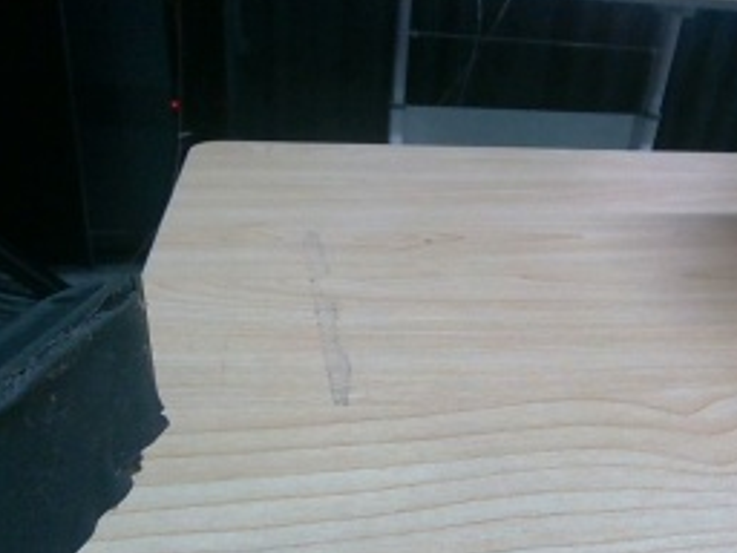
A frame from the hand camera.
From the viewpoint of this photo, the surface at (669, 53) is 1.271 m away.
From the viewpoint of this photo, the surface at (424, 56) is 1.282 m away.
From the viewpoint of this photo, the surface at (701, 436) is 0.220 m away.
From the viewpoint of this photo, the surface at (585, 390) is 0.243 m away.
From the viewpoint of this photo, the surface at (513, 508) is 0.190 m away.
